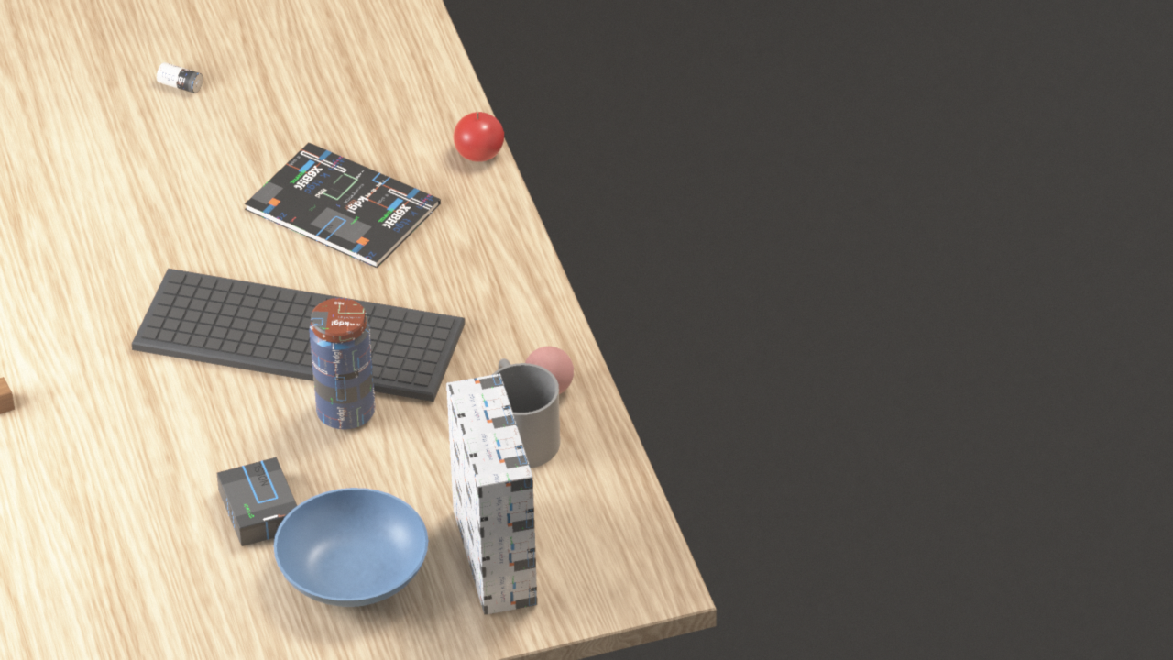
The distance between the camera and the jar at (342, 363) comes out to 4.50 meters.
Between the jar at (342, 363) and the box at (256, 499), the distance is 0.18 meters.
Of the battery at (180, 78) and the point at (493, 463), the lower depth value goes to the point at (493, 463).
